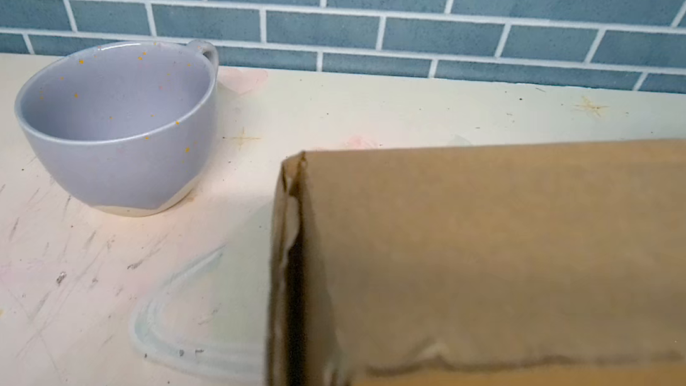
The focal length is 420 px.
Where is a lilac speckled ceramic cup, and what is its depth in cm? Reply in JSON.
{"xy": [117, 112], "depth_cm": 33.6}
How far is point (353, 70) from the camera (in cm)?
47.2
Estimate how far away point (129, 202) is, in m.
0.269
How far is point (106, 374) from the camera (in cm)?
21.0
